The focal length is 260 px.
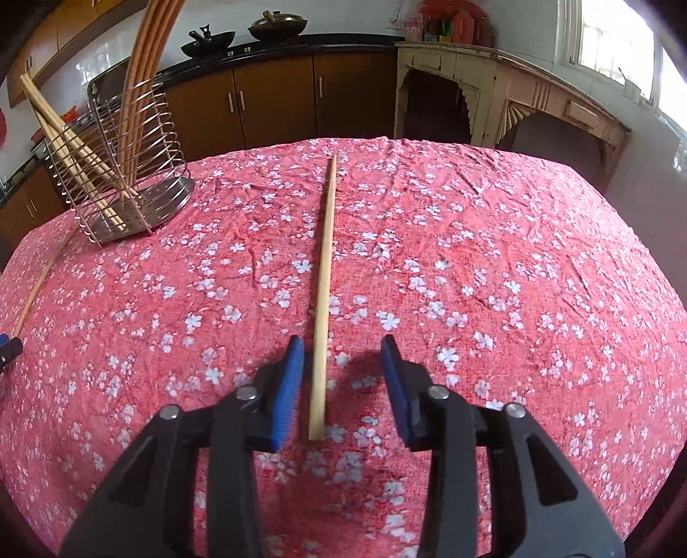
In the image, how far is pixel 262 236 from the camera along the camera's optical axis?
18.3cm

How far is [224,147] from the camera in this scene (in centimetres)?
114.3

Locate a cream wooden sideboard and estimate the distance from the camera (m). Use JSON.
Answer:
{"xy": [494, 95], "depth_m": 0.424}

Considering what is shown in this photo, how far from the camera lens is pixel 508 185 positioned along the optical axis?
0.813ft

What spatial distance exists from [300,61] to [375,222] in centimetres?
118.4

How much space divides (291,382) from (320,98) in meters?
1.32

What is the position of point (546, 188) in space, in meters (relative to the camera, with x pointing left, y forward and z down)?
(-0.271, 0.258, -0.122)

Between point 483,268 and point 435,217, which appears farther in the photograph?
point 435,217

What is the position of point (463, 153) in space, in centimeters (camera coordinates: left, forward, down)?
(-16.2, 29.6, -16.9)

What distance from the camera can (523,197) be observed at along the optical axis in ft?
0.77

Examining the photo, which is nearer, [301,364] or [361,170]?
[301,364]

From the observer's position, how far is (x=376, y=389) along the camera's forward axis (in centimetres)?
11.4

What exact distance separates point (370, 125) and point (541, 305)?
4.383 ft

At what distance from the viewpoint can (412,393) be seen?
79 millimetres

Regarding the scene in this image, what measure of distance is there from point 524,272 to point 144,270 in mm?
288

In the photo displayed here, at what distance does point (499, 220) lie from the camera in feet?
0.67

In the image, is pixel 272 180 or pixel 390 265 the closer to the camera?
pixel 390 265

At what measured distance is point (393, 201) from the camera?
211 mm
